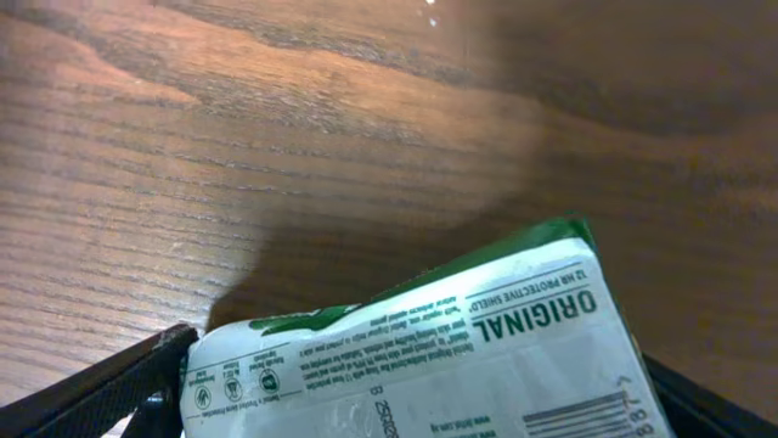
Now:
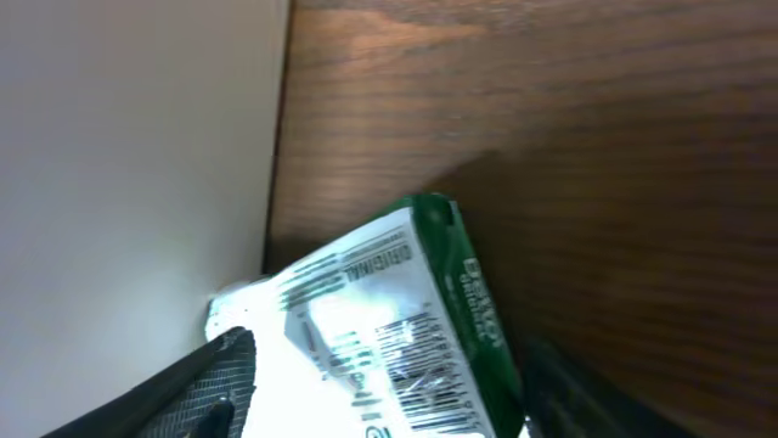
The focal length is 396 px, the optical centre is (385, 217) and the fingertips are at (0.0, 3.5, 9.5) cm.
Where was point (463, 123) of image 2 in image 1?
[169, 183]
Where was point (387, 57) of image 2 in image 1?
[94, 97]
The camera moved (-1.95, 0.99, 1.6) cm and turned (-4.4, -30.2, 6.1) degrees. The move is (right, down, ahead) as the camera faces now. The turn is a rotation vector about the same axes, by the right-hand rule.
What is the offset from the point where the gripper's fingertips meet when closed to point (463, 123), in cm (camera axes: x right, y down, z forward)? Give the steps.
Match in image 1: (169, 183)
Lens distortion: small
Corrected for the turn = (169, 183) rotated by (4.4, 30.2, -6.1) degrees = (392, 168)
Disparity in x = 392 - 463 = -71 px
Pixels from centre = 392 - 385 = 7 px
Depth = (focal length * move right - pixels from centre * move ahead) / disparity = (396 * (-1.95) - 7 * 1.6) / (-71) = (-772.2 - 11.2) / (-71) = -783.4 / (-71) = 11.0 cm
Right of the camera = (x - centre x) * depth / focal length = (463 - 385) * 11.0 / 396 = 2.2 cm
Down from the camera = (y - centre y) * depth / focal length = (123 - 217) * 11.0 / 396 = -2.6 cm
From the fingertips = (right, down, depth) - fingertips = (2.2, -2.6, 11.0) - (0.0, 3.5, 9.5) = (2.2, -6.1, 1.5) cm
Would closing now pinch that exact spot? no
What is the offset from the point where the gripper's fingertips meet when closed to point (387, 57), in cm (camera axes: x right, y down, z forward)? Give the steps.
Match in image 1: (94, 97)
Lens distortion: small
Corrected for the turn = (94, 97) rotated by (4.4, 30.2, -6.1) degrees = (330, 106)
Disparity in x = 330 - 387 = -57 px
Pixels from centre = 330 - 385 = -55 px
Depth = (focal length * move right - pixels from centre * move ahead) / disparity = (396 * (-1.95) - (-55) * 1.6) / (-57) = (-772.2 - (-88)) / (-57) = -684.2 / (-57) = 12.0 cm
Right of the camera = (x - centre x) * depth / focal length = (387 - 385) * 12.0 / 396 = 0.1 cm
Down from the camera = (y - centre y) * depth / focal length = (57 - 217) * 12.0 / 396 = -4.8 cm
From the fingertips = (right, down, depth) - fingertips = (0.1, -4.8, 12.0) - (0.0, 3.5, 9.5) = (0.1, -8.3, 2.5) cm
Would closing now pinch that exact spot? no
